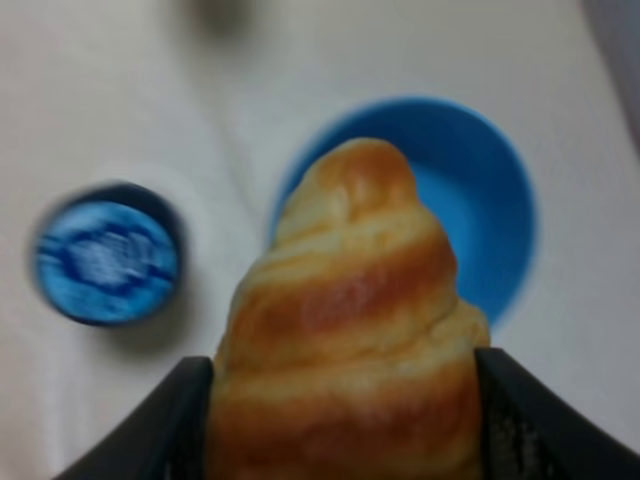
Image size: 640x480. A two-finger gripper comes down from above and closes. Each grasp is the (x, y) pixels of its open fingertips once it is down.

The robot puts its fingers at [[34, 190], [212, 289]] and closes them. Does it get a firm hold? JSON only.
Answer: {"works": true}

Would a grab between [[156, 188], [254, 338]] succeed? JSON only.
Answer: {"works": false, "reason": "slips"}

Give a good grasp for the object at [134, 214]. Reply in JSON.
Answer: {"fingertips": [[68, 170], [160, 334]]}

